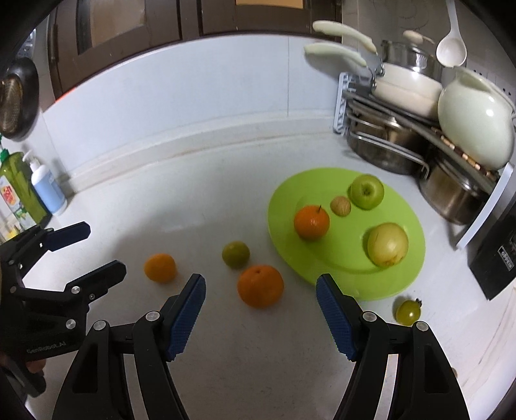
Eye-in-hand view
<question>Packing a shelf left to right in the order shown in the photo, does the green citrus go in before or after the small green fruit at pixel (408, 311)?
A) after
B) before</question>
<answer>B</answer>
<question>To separate the green citrus from the small brown fruit at pixel (340, 206) by inserting the gripper between them, on which side of the small brown fruit at pixel (340, 206) does it enter in the image, left or right?
A) right
B) left</question>
<answer>B</answer>
<question>If a sonar at the camera pinged, whose echo would come back last, the green apple or the small green fruit at pixel (408, 311)?
A) the small green fruit
B) the green apple</question>
<answer>B</answer>
<question>If y increases upward from the bottom of the image, is the y of the yellow fruit at pixel (387, 245) minus the y of the small green fruit at pixel (408, 311) negative or positive?
A) positive
B) negative</question>
<answer>A</answer>
